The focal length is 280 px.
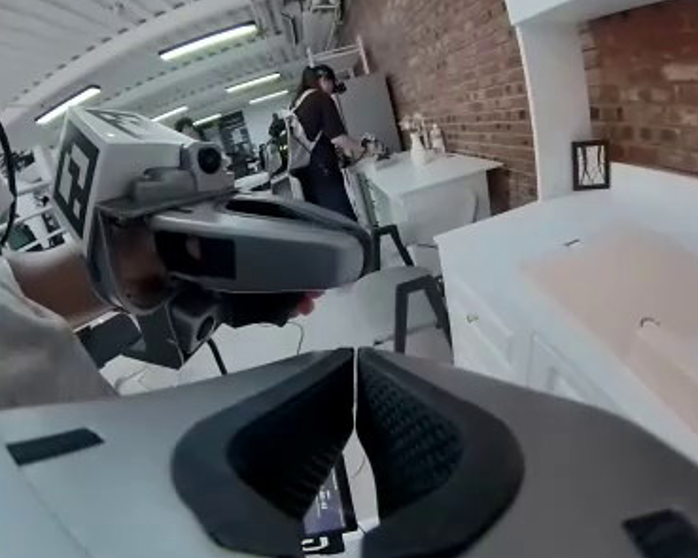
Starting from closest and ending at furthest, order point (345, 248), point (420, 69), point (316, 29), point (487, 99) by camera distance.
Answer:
point (345, 248)
point (487, 99)
point (420, 69)
point (316, 29)

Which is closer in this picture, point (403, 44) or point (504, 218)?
point (504, 218)

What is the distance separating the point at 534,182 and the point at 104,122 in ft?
4.529

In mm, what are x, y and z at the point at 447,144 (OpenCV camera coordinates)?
(667, -882, 1708)

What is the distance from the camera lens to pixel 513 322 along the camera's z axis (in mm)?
479

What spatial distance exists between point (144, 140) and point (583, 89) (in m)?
1.016

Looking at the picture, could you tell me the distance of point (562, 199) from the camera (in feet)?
2.256

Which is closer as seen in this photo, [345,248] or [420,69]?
[345,248]

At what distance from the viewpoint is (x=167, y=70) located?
3180 millimetres

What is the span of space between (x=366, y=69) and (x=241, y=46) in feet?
7.326

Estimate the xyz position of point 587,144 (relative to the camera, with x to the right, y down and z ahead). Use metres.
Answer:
(0.692, -0.352, 0.612)

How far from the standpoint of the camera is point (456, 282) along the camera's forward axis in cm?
67.4

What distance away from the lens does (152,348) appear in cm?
16.7

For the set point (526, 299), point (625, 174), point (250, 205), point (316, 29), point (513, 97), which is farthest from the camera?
point (316, 29)

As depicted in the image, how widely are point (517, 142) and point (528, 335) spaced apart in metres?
1.042

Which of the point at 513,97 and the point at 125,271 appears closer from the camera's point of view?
the point at 125,271

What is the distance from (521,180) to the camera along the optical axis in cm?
114.7

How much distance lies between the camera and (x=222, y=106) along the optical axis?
11.869ft

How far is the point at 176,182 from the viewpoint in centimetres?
14.2

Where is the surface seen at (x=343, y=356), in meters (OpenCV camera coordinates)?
(-0.002, 0.029, 0.108)

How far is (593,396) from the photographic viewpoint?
0.302 metres

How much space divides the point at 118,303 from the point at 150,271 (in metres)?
0.024

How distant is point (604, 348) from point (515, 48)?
1.168 meters
